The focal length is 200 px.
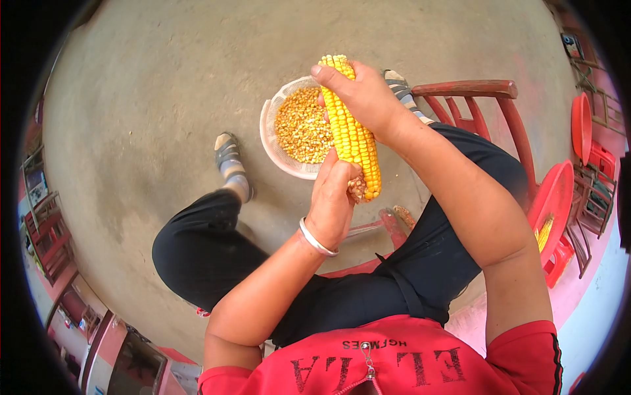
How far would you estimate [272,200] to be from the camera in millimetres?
686

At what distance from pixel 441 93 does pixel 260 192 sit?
63.8cm

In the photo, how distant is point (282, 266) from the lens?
22.2 centimetres

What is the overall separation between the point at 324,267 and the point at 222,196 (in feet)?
1.806

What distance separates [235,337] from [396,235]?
1.662 ft

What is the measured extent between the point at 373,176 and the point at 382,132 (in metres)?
0.060

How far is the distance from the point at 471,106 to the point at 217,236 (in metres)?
0.597

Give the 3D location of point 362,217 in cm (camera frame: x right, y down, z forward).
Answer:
(13.0, 5.3, 74.0)

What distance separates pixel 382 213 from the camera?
0.708 metres

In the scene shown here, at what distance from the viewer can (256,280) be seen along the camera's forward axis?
0.751 ft

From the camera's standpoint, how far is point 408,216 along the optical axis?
74.1 cm

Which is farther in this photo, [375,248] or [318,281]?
[375,248]

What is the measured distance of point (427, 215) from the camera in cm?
35.4

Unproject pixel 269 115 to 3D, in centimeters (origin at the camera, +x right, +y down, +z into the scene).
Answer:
(-15.8, -24.0, 50.5)

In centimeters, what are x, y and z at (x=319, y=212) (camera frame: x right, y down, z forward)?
(-0.8, 1.0, 21.0)

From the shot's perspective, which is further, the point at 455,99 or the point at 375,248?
the point at 375,248

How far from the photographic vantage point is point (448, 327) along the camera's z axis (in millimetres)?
1073

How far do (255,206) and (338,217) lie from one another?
543 mm

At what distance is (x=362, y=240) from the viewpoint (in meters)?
0.789

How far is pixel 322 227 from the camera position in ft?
0.698
